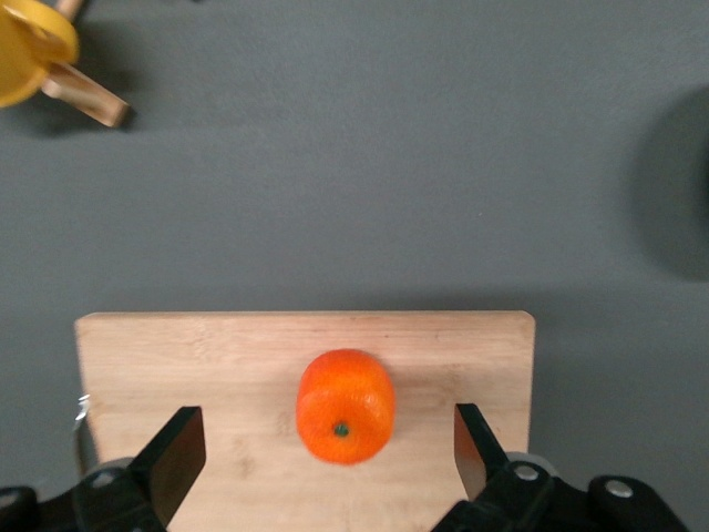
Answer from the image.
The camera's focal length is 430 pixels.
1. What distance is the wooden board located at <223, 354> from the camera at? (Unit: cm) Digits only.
31.3
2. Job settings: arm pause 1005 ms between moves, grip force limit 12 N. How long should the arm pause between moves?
The arm should pause for 1005 ms between moves.
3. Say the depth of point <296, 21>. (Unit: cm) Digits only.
28.7
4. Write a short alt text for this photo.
A robot gripper hovers over an orange fruit resting on a wooden board on a grey surface.
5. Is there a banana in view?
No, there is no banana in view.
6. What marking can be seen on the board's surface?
Faint wood grain
